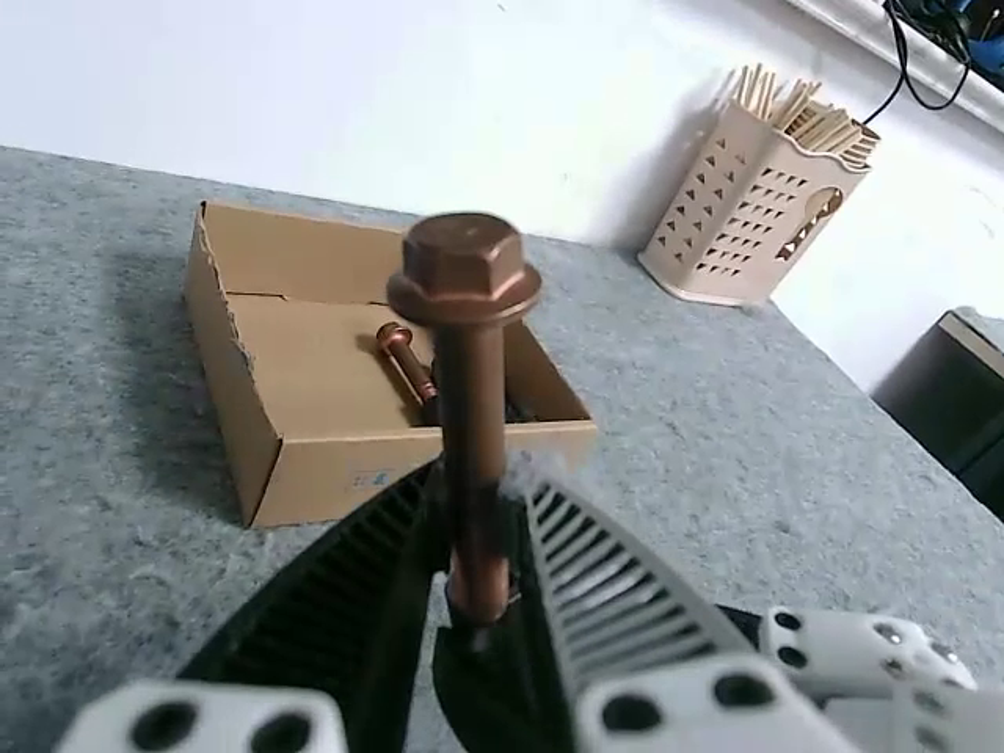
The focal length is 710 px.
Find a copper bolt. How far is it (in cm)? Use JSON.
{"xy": [465, 283], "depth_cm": 9.3}
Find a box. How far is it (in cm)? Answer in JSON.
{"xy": [284, 289], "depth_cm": 37.9}
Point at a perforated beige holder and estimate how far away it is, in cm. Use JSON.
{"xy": [758, 196], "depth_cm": 58.8}
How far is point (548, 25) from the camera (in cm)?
48.5
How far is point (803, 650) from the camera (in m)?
0.137
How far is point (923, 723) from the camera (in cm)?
11.1
